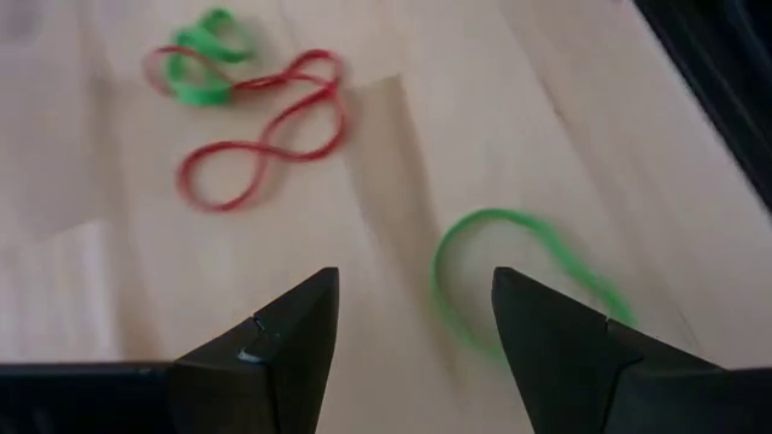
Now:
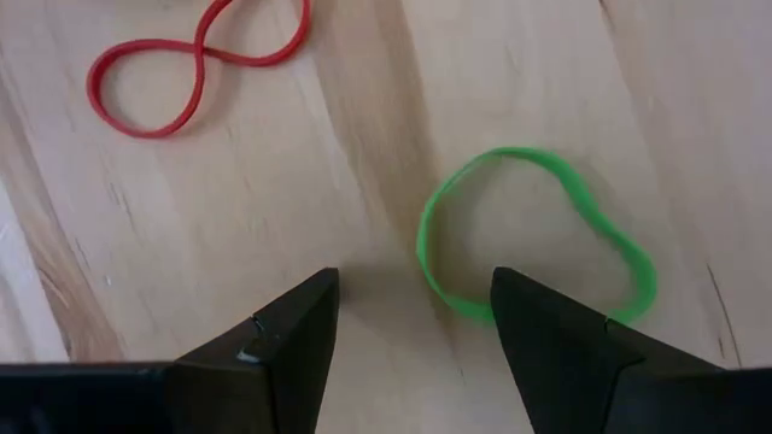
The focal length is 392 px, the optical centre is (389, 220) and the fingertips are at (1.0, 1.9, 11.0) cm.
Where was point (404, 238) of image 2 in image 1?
[411, 283]
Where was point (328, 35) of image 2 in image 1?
[357, 138]
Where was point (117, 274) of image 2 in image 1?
[175, 312]
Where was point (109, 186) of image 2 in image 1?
[181, 246]
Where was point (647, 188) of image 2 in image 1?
[616, 246]
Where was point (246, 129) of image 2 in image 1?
[291, 206]
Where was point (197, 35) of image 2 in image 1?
[261, 139]
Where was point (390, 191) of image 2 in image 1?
[400, 246]
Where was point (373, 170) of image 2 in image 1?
[387, 232]
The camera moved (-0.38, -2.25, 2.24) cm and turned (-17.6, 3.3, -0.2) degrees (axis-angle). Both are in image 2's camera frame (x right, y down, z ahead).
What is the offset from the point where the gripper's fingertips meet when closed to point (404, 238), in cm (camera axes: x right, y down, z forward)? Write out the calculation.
Same point in image 1: (411, 283)
Lens distortion: small
Without the rotation = (411, 283) rotated by (17.6, -3.3, 0.2) degrees = (388, 162)
Shift in y = 162 - 238 = -76 px
Pixels from centre = 162 - 220 = -58 px
Depth = (focal length * move down - pixels from centre * move ahead) / shift = (392 * (-2.25) - (-58) * 2.24) / (-76) = (-882 - (-129.92)) / (-76) = -752.08 / (-76) = 9.9 cm
Right of the camera = (x - centre x) * depth / focal length = (404 - 389) * 9.9 / 392 = 0.4 cm
Down from the camera = (y - centre y) * depth / focal length = (238 - 220) * 9.9 / 392 = 0.5 cm
From the fingertips = (right, down, depth) - fingertips = (0.4, 0.5, 9.9) - (1.0, 1.9, 11.0) = (-0.6, -1.4, -1.1) cm
Would closing now pinch that exact spot? maybe
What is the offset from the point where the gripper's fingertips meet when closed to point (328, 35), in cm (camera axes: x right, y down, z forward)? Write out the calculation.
Same point in image 1: (357, 138)
Lens distortion: small
Without the rotation = (357, 138) rotated by (17.6, -3.3, 0.2) degrees = (329, -2)
Shift in y = -2 - 35 = -37 px
Pixels from centre = -2 - 220 = -222 px
Depth = (focal length * move down - pixels from centre * move ahead) / shift = (392 * (-2.25) - (-222) * 2.24) / (-37) = (-882 - (-497.28)) / (-37) = -384.72 / (-37) = 10.4 cm
Right of the camera = (x - centre x) * depth / focal length = (328 - 389) * 10.4 / 392 = -1.6 cm
Down from the camera = (y - centre y) * depth / focal length = (35 - 220) * 10.4 / 392 = -4.9 cm
From the fingertips = (right, down, depth) - fingertips = (-1.6, -4.9, 10.4) - (1.0, 1.9, 11.0) = (-2.6, -6.8, -0.6) cm
Would closing now pinch that exact spot? no
